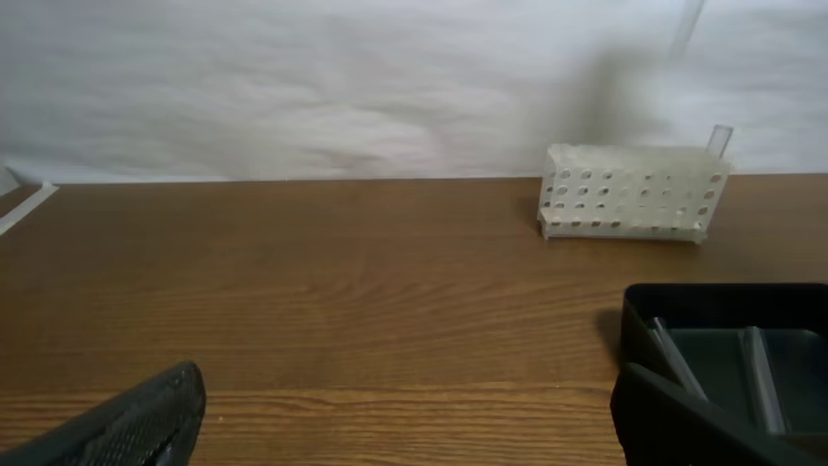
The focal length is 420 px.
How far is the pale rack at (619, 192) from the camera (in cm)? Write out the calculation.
Physical span ~ 18.8 cm
Opposite edges: (543, 180), (724, 184)
Span in the image = sqrt((724 - 543)**2 + (184 - 180)**2) = 181 px
Distance = focal length * physical span / span in the image = 420 * 18.8 / 181 = 43.6 cm
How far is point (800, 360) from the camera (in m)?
0.319
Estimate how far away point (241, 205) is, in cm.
56.3
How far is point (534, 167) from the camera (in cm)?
63.0
